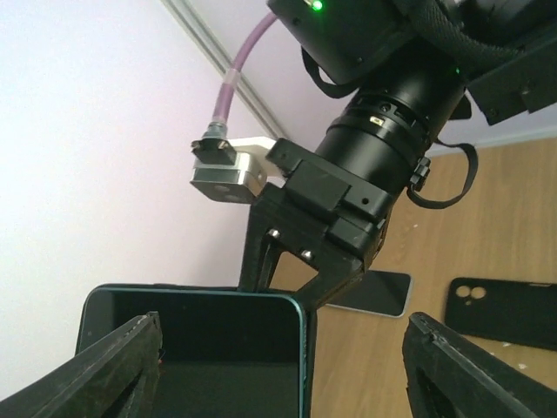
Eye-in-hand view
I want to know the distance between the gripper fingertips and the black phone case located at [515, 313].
42.0 centimeters
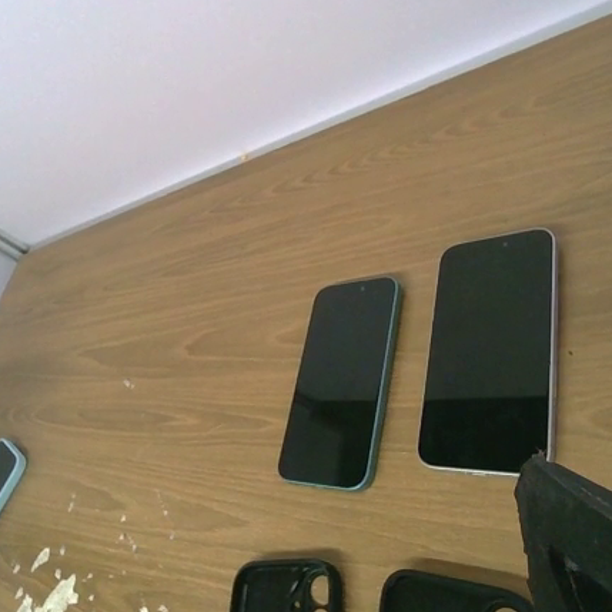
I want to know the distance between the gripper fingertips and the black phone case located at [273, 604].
27.8 centimeters
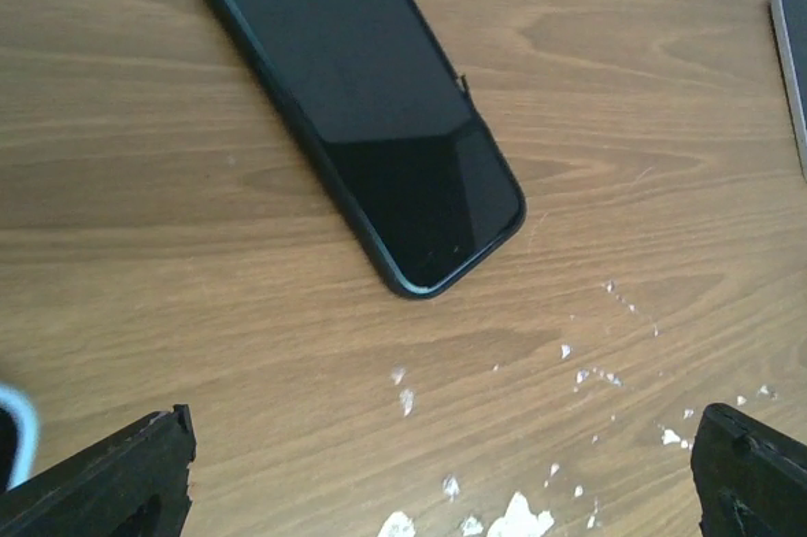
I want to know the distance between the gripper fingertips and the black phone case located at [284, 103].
13.8 centimeters
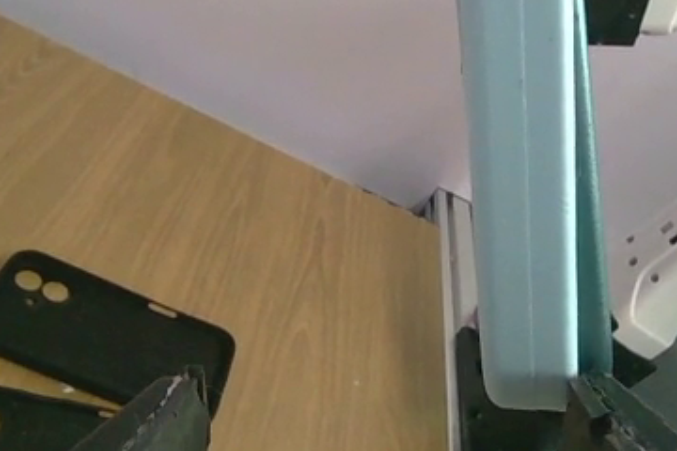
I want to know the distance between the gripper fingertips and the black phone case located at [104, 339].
39.1 centimeters
